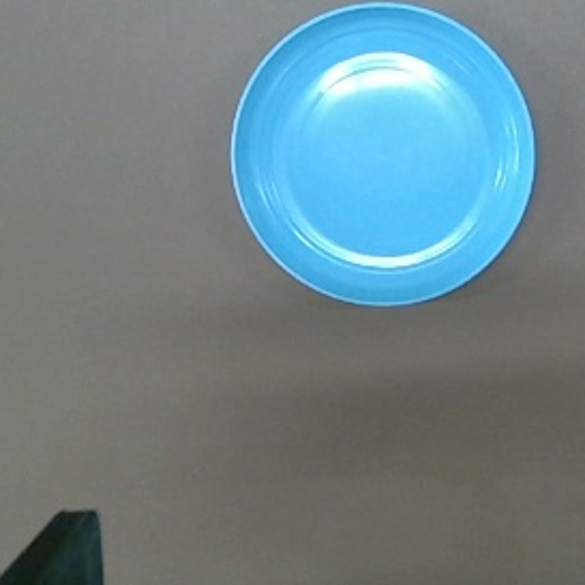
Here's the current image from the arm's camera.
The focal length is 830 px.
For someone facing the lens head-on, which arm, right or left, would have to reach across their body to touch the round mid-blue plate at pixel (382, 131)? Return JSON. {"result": "right"}
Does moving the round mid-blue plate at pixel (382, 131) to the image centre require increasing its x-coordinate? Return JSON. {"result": "no"}
